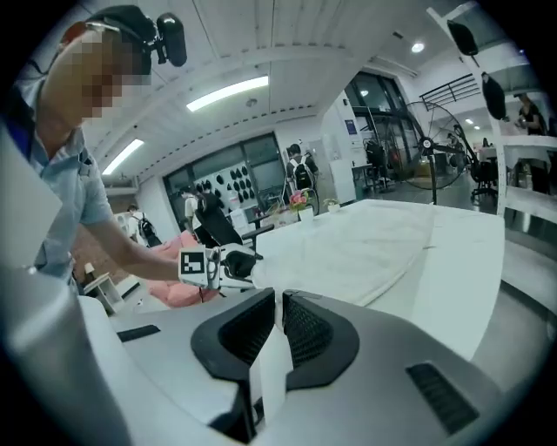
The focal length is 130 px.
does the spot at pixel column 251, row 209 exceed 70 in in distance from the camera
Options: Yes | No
Yes
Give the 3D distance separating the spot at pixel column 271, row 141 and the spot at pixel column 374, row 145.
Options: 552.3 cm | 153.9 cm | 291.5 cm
291.5 cm
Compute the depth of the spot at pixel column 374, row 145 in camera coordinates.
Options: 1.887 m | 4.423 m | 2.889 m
2.889 m
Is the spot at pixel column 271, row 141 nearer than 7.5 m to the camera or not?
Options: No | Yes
Yes
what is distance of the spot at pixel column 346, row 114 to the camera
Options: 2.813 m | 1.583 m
2.813 m
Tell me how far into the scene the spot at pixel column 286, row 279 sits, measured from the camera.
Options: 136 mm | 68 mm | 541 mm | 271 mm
271 mm
